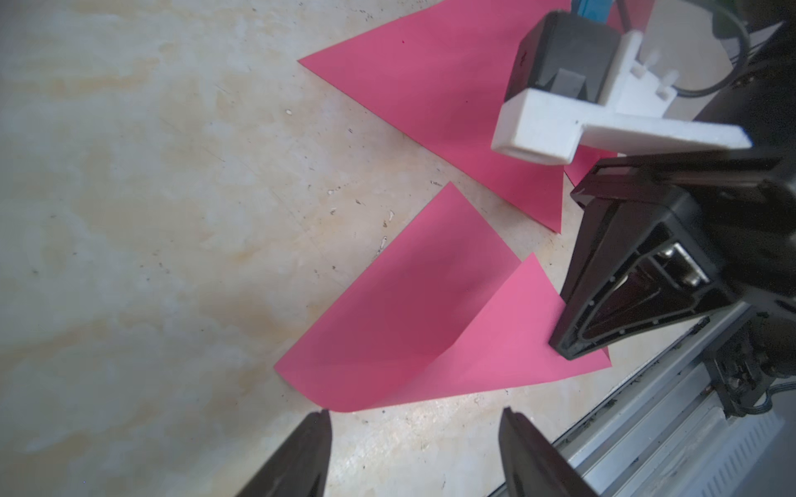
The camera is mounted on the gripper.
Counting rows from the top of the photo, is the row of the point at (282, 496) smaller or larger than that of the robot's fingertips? Larger.
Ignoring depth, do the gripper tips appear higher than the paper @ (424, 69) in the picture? No.
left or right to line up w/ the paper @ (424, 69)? Right.
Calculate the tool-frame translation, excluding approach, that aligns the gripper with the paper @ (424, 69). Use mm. Right: 18 mm / up: 116 mm.
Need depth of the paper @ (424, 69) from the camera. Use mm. 247 mm.
